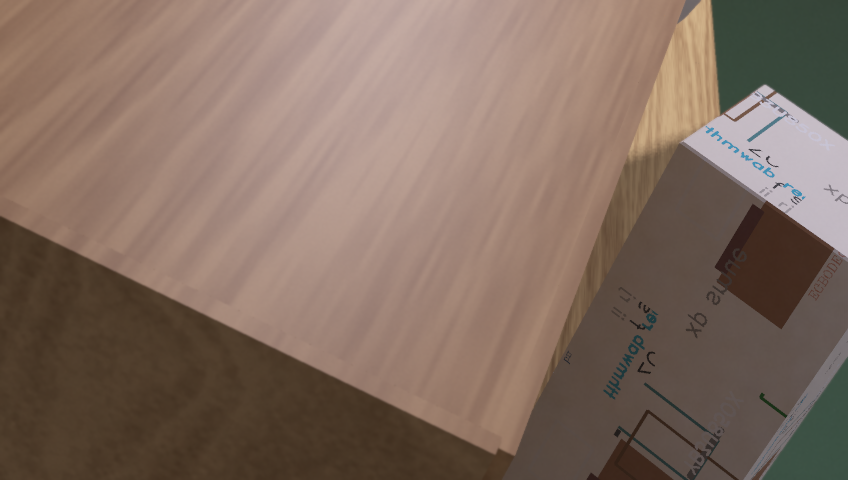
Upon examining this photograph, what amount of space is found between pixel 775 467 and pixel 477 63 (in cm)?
158.6

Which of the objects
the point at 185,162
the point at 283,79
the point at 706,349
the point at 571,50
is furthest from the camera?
the point at 706,349

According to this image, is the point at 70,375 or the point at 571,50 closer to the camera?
the point at 70,375

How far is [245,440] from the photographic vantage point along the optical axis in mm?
320

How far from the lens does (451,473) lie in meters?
0.309

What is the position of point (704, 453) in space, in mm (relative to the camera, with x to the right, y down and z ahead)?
(95, 73, 563)

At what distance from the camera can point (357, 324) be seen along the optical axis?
1.045 feet

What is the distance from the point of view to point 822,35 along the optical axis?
280.2 centimetres

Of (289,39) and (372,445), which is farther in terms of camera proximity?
(289,39)

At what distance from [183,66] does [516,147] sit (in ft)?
0.258

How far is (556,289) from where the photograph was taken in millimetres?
348

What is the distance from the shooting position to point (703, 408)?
1.825 feet

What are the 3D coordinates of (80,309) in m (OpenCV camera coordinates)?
(-0.065, 0.013, 0.314)

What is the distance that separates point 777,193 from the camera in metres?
0.520

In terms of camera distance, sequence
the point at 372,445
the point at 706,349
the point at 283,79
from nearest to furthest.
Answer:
the point at 372,445 → the point at 283,79 → the point at 706,349

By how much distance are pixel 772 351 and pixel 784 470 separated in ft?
4.698

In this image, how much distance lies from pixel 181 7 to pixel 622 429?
264 mm

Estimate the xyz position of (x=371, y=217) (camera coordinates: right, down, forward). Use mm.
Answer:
(-11, -5, 345)

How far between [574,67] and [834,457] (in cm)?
163.4

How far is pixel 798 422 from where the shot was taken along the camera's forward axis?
23.64 inches

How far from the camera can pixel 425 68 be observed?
1.298ft
